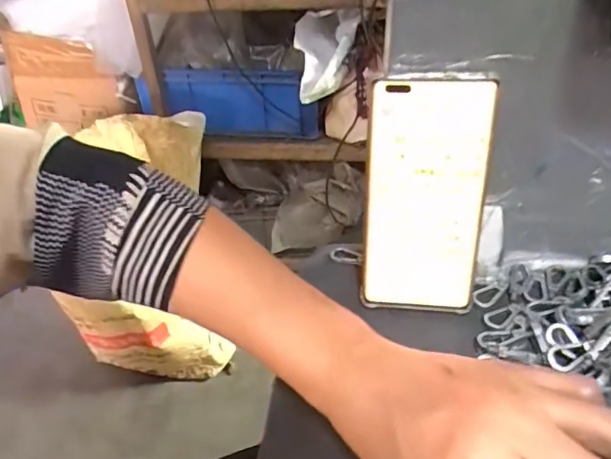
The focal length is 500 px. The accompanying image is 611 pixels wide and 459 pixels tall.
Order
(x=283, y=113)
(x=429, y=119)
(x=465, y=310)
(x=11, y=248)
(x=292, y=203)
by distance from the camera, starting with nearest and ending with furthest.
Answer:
(x=11, y=248), (x=429, y=119), (x=465, y=310), (x=283, y=113), (x=292, y=203)

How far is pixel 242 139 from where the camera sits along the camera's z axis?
116.1 cm

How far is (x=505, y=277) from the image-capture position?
0.380 m

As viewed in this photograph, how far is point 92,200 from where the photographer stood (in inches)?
10.62

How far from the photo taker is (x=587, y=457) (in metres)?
0.199

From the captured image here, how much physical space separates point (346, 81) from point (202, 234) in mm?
909

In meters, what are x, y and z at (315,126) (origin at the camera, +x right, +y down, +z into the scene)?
(0.022, -0.239, 1.168)

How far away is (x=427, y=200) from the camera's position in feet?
1.089

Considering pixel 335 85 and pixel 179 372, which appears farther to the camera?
pixel 179 372

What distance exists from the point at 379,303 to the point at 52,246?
21.6 centimetres

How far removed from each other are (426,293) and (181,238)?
177mm

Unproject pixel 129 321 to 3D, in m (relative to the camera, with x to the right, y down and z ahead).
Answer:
(-0.360, 0.188, 1.025)

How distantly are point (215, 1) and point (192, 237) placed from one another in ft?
2.526

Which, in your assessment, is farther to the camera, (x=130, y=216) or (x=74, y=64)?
(x=74, y=64)

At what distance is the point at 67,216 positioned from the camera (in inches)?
10.49

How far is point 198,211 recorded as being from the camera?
0.287m

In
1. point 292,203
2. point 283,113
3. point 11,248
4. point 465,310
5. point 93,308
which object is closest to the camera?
point 11,248

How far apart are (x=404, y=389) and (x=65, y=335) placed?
3.967 feet

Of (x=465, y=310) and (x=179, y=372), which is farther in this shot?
(x=179, y=372)

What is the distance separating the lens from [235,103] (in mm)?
1118

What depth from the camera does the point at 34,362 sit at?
121.5 centimetres

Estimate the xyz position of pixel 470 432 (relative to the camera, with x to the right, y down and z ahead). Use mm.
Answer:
(64, 79, 195)

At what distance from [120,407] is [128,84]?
0.712m
